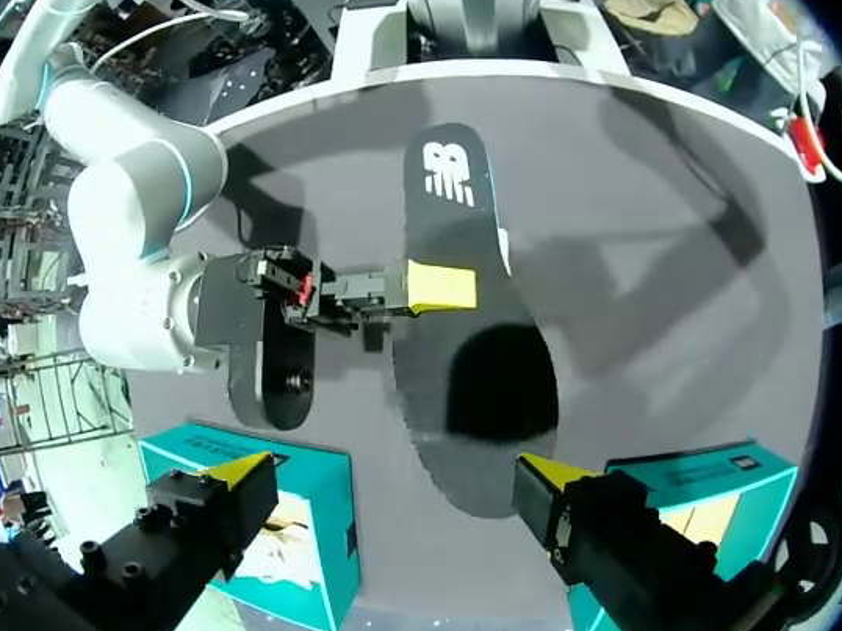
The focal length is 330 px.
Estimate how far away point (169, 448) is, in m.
0.418
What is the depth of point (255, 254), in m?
0.142
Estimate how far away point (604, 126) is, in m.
0.373
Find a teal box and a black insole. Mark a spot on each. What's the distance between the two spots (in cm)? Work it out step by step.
Teal box: pixel (298, 575), depth: about 42.9 cm
Black insole: pixel (474, 368), depth: about 17.8 cm
Gap across the image: about 43.8 cm
Depth gap = 42.9 - 17.8 = 25.1 cm
Straight-line distance = sqrt(gap across the image^2 + depth gap^2) = sqrt(43.8^2 + 25.1^2) = 50.5 cm
